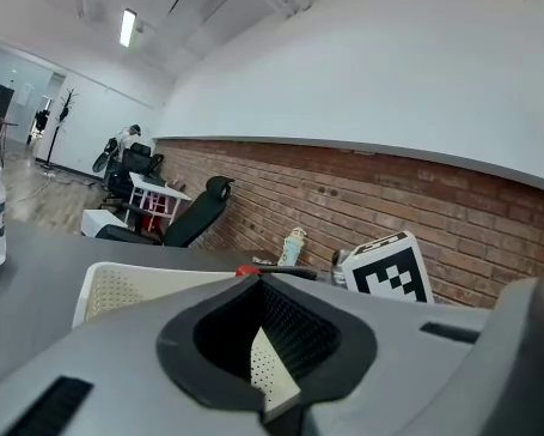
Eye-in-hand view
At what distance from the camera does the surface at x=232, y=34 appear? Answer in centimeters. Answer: 175.7 cm.
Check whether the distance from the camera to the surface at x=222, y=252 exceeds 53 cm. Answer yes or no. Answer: Yes.
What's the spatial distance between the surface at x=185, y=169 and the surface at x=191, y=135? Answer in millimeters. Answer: 455 mm.
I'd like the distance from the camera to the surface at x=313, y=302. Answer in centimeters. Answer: 7.9 cm.
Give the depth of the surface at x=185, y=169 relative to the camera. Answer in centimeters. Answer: 209.4 cm.
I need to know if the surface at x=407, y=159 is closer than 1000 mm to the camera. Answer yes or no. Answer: Yes.
